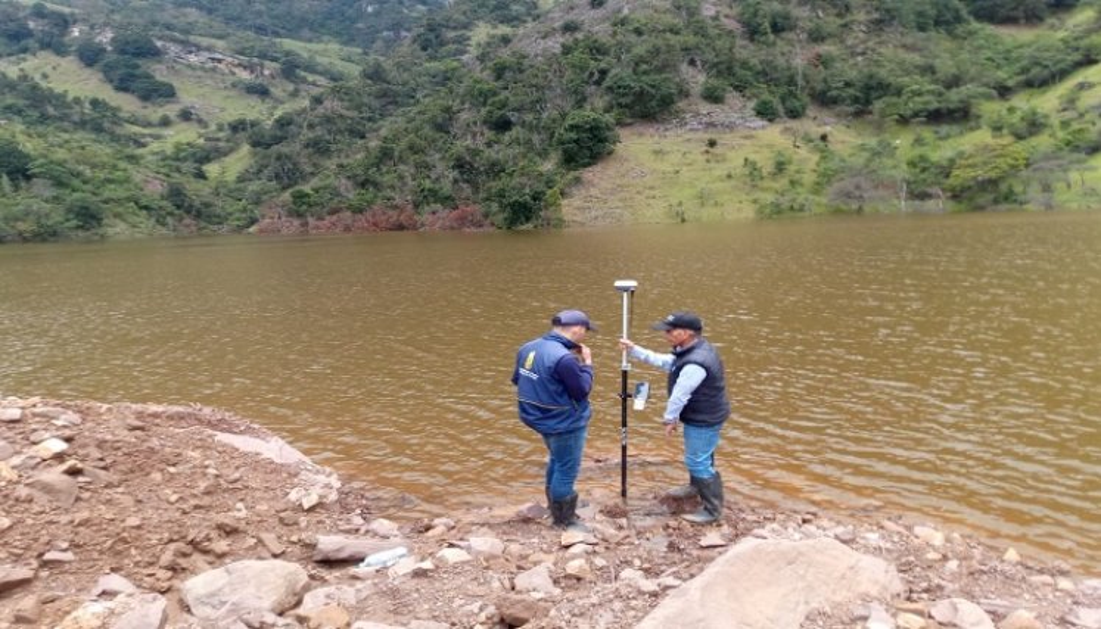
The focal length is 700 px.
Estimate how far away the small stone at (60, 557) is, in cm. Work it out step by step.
Opposite edges: (40, 557), (75, 556)
Actual span: about 33.9 cm
Apparent span = sqrt((75 - 40)^2 + (557 - 556)^2) = 35 px
Distance = focal length * actual span / apparent span = 700 * 33.9 / 35 = 678.0 cm
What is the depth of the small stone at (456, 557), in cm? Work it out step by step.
Opposite edges: (435, 556), (472, 556)
Actual span: about 39.2 cm
Apparent span = 472 - 435 = 37 px
Distance = focal length * actual span / apparent span = 700 * 39.2 / 37 = 741.6 cm
